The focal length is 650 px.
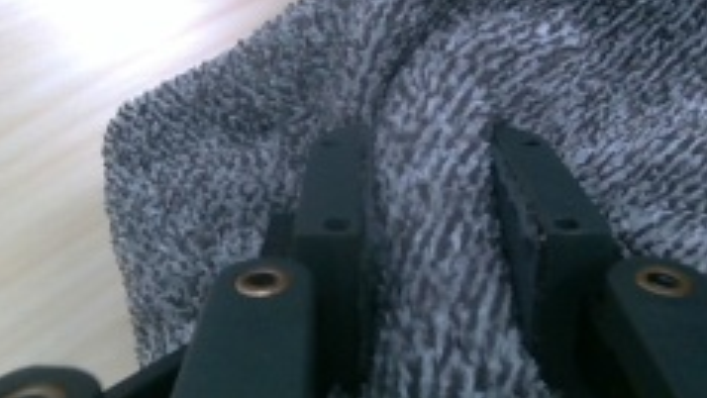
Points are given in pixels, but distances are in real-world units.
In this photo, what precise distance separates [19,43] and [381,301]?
20.2 centimetres

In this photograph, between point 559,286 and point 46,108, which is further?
point 46,108

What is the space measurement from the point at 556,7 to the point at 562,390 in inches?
2.18

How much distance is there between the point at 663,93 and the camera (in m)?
0.093

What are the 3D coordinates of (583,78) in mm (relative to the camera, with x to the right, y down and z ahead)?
(34, -18, 94)

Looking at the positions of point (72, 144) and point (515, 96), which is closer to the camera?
point (515, 96)

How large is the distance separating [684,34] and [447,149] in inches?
1.63

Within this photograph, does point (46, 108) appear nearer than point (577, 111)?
No

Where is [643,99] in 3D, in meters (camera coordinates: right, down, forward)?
(0.043, -0.015, 0.093)

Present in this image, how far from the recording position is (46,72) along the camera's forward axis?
21.8cm

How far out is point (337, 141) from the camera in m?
0.090

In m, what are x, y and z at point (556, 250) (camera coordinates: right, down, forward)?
(0.022, 0.005, 0.069)

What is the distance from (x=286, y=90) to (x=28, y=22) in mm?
173

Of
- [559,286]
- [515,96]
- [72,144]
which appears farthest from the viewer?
[72,144]

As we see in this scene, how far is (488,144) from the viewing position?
3.48 inches

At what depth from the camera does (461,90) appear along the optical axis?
0.091 meters

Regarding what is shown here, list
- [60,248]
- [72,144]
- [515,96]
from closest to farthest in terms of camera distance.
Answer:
[515,96] < [60,248] < [72,144]

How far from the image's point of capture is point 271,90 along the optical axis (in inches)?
4.19

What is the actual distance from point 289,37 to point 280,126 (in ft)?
0.049

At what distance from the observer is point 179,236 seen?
0.330ft

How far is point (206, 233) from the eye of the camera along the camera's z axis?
0.327ft

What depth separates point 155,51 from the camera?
0.224m
